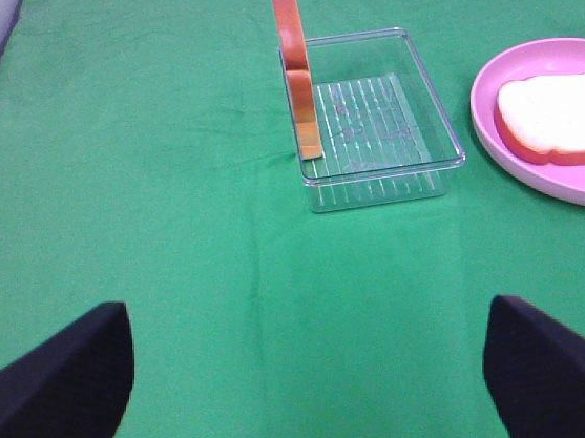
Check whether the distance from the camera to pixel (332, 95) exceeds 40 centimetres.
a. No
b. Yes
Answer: b
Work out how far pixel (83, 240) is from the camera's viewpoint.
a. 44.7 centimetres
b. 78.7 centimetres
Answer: a
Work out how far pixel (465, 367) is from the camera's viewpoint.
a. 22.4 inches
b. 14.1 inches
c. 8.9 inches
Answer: b
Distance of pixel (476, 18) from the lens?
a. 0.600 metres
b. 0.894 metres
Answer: a
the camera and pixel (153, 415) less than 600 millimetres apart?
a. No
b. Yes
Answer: b
